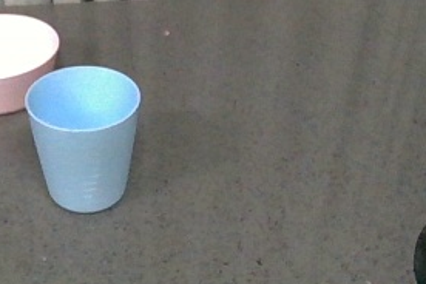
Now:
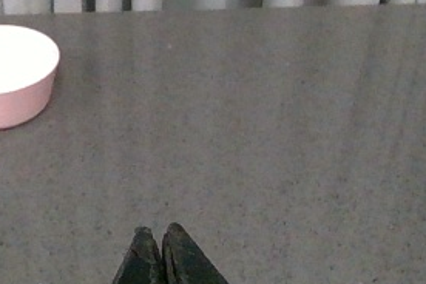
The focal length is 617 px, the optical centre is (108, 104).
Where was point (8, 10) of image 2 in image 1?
[8, 0]
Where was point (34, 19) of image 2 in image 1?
[34, 8]
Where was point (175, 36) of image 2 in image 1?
[172, 23]
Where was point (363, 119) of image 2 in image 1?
[357, 99]
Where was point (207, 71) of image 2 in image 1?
[204, 56]
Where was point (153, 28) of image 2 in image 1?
[151, 15]
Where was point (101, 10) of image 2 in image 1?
out of view
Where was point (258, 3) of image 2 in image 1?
out of view
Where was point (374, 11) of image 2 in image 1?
out of view
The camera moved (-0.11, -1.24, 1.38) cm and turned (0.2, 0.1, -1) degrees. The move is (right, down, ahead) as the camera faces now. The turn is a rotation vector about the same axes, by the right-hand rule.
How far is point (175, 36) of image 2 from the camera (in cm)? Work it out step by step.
Match in image 1: (172, 23)
Lens distortion: small
Without the rotation = (172, 23) rotated by (-0.2, -0.1, 1) degrees = (172, 26)
Parallax in y = 26 - 36 = -10 px
Pixels from centre = 26 - 104 = -78 px
Depth = (focal length · move down - pixels from centre · move ahead) / parallax = (617 · (-1.24) - (-78) · 1.38) / (-10) = (-765.08 - (-107.64)) / (-10) = -657.44 / (-10) = 65.7 cm
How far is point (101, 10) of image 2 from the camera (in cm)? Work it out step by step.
Match in image 1: out of view, so can't triangulate
Depth ≈ 71.8 cm
